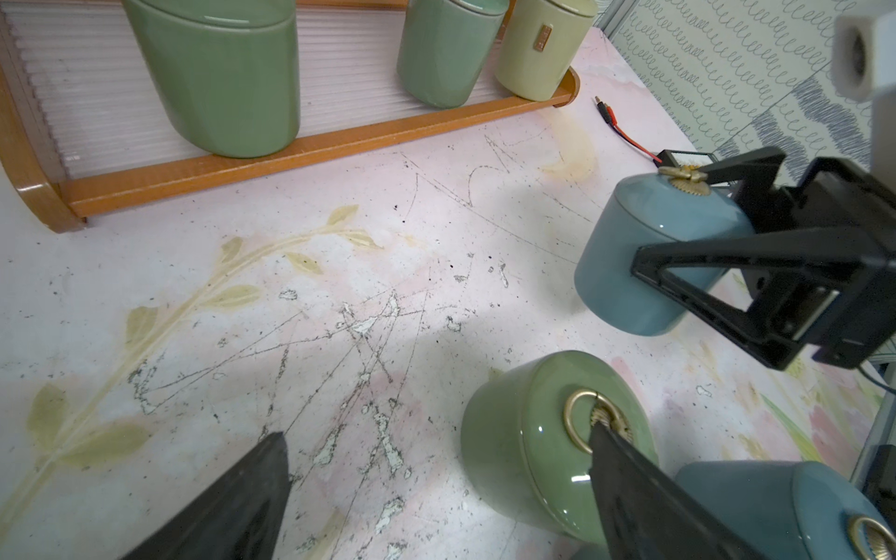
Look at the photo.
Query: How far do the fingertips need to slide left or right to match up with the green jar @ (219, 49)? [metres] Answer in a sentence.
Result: The side-to-side move that centers the gripper on the green jar @ (219, 49) is 0.104 meters left.
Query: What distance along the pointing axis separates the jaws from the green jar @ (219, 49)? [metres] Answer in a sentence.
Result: Depth-wise, along the approach, the green jar @ (219, 49) lies in front of the fingers by 0.113 meters.
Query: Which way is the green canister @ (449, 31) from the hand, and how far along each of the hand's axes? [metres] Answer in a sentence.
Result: Relative to the jaws and in their own frame, the green canister @ (449, 31) is 0.006 meters right, 0.135 meters up and 0.241 meters forward.
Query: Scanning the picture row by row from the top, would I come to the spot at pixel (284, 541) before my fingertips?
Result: No.
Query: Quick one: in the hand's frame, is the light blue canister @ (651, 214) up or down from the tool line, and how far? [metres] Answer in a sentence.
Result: The up/down offset of the light blue canister @ (651, 214) from the tool axis, in the gripper's frame, is 0.036 meters up.
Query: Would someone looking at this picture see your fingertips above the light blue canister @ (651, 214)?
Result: No.
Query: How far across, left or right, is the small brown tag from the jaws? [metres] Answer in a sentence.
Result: The left-right offset of the small brown tag with respect to the end effector is 0.100 meters right.
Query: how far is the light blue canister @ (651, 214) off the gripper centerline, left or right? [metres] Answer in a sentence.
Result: Centering the tool tip on the light blue canister @ (651, 214) calls for a sideways translation of 0.116 meters right.
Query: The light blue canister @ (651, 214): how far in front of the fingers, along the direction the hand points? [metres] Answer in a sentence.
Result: In the gripper's forward direction, the gap from the tips to the light blue canister @ (651, 214) measures 0.105 meters.
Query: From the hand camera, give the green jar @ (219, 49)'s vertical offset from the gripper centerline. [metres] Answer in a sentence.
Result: In the tool frame, the up-or-down offset from the tool line to the green jar @ (219, 49) is 0.109 meters up.
